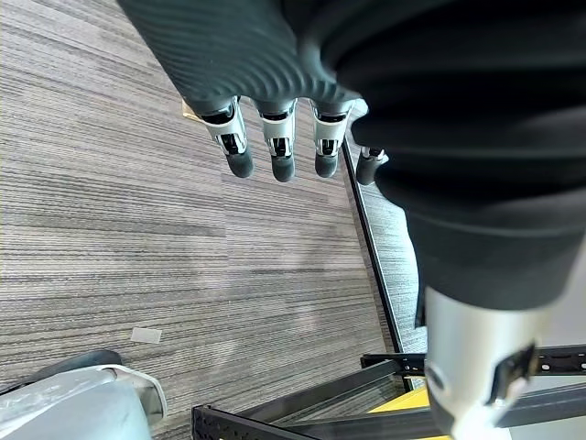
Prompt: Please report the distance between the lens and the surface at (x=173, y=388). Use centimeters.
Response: approximately 51.6 cm

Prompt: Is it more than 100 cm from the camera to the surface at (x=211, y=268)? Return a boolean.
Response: false

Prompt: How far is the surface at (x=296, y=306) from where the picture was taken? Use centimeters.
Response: approximately 75.1 cm

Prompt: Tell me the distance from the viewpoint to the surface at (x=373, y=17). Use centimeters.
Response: approximately 5.0 cm

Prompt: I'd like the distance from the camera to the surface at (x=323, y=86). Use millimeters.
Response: approximately 94 mm

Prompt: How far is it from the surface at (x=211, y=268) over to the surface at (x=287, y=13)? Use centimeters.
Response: approximately 61.8 cm

